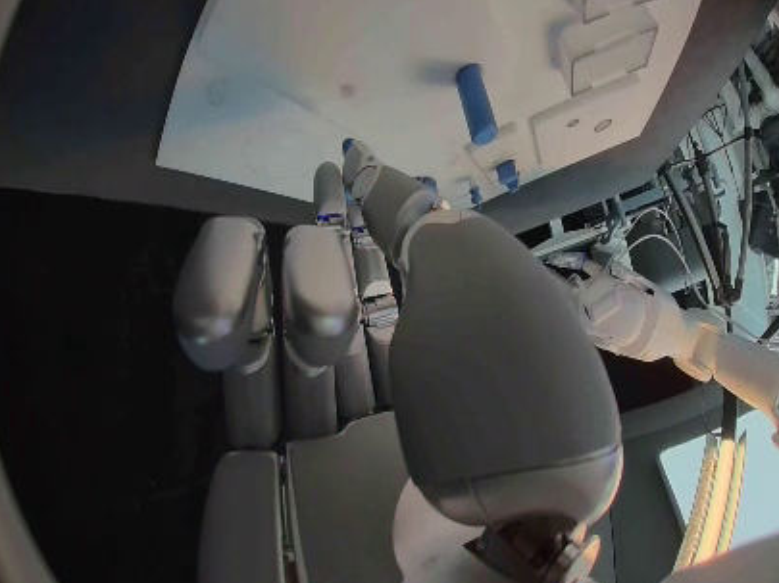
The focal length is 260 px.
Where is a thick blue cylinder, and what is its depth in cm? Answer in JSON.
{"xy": [477, 108], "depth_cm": 13.5}
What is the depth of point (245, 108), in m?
0.134
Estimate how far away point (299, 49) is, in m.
0.112
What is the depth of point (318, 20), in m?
0.101
